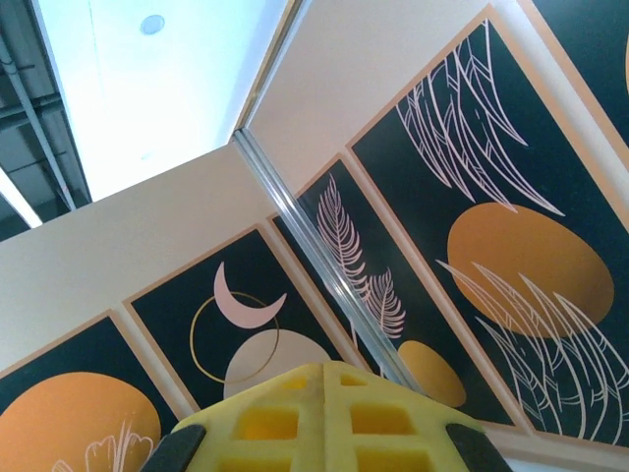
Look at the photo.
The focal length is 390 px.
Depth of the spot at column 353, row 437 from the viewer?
About 2.4 inches.
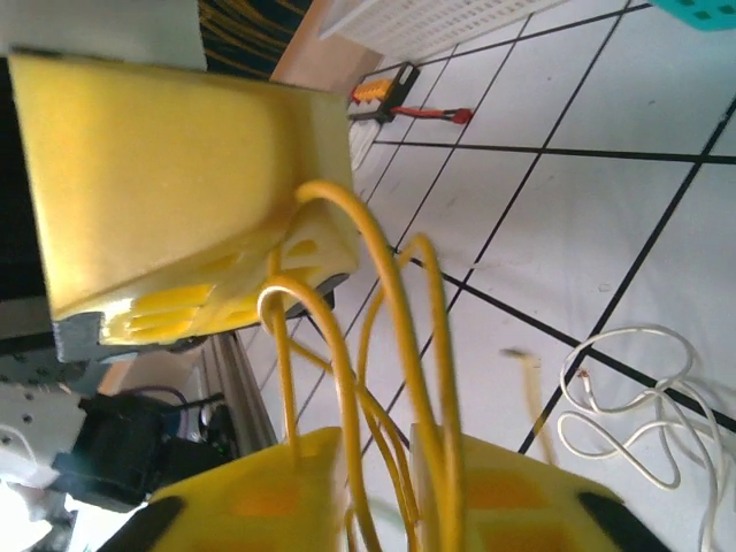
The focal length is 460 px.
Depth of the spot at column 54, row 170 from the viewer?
About 2.2 inches.
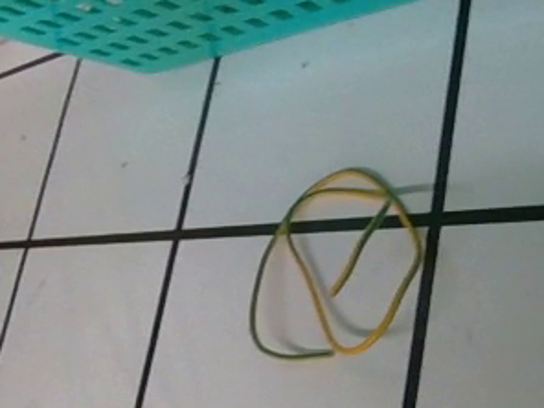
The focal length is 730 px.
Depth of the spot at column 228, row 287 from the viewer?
About 9.0 inches.
